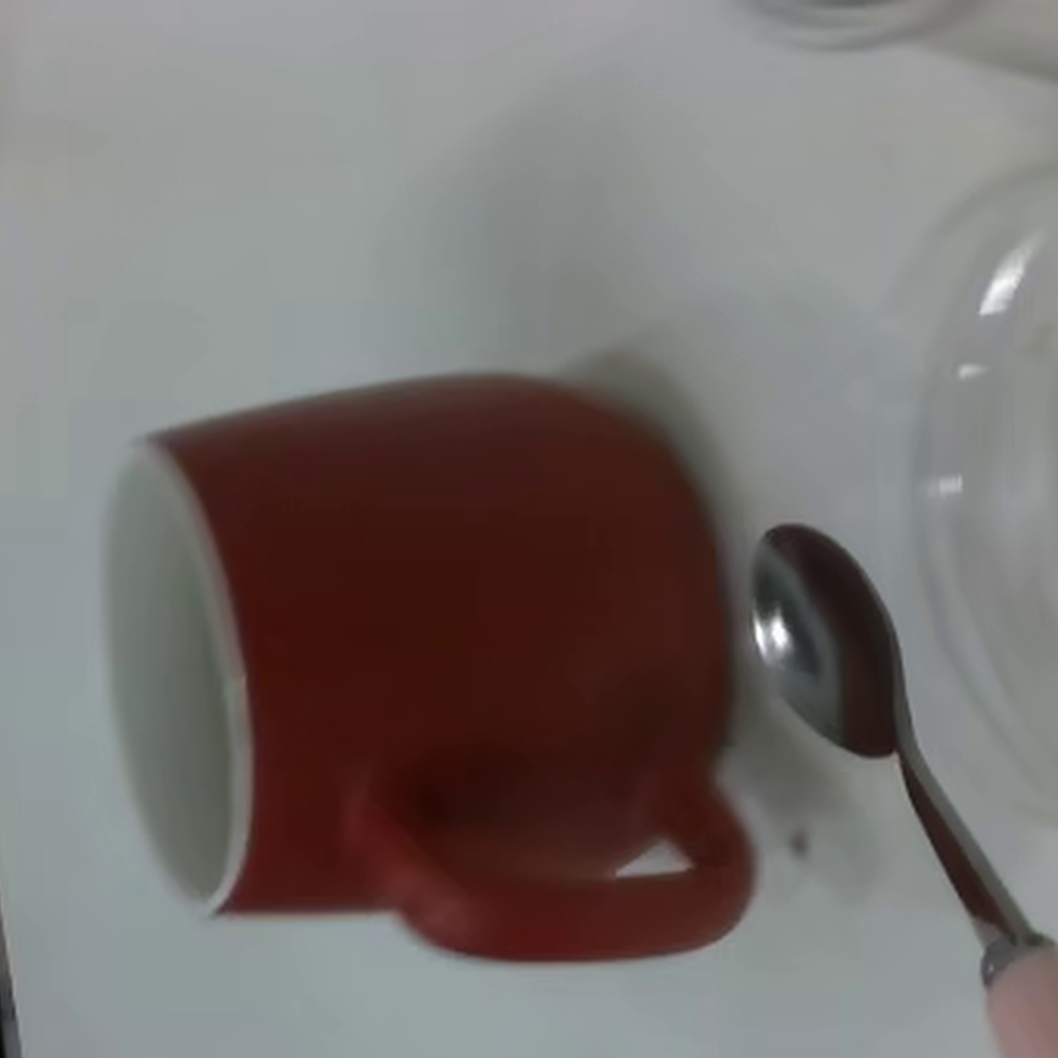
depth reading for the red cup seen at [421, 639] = 0.28 metres
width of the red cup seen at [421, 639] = 0.11 metres
